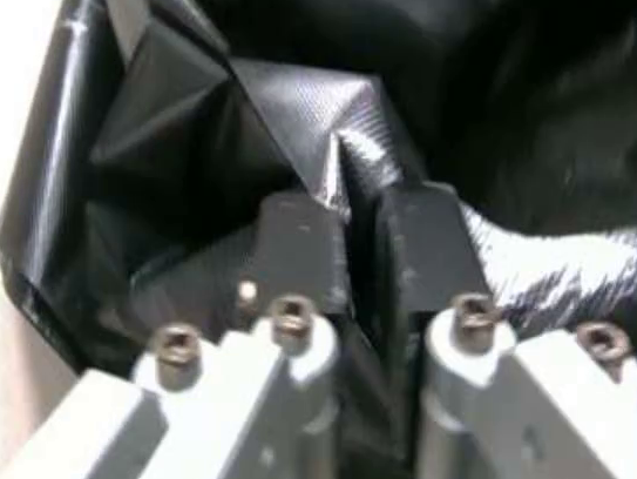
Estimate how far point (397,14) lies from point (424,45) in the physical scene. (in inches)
Roughly 0.4 inches
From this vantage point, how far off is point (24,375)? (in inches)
Roughly 9.7 inches
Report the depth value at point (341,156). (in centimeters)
Roughly 13.5 centimeters
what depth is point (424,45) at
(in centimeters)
Roughly 14.3 centimeters
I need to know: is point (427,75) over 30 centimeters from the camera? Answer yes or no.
No
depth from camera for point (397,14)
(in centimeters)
Roughly 14.2 centimeters
